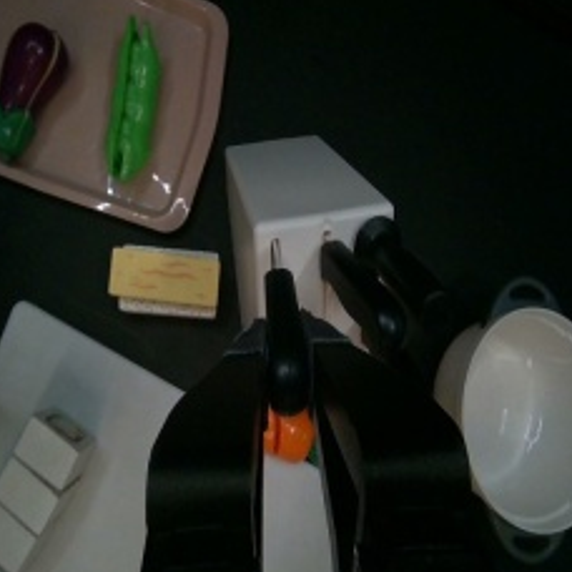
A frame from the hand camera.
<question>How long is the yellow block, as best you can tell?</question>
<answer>3.0 inches</answer>
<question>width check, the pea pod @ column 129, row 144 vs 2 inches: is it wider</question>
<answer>nope</answer>
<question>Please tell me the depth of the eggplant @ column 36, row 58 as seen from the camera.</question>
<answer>11.0 inches</answer>
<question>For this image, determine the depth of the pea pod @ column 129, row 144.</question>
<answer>11.4 inches</answer>
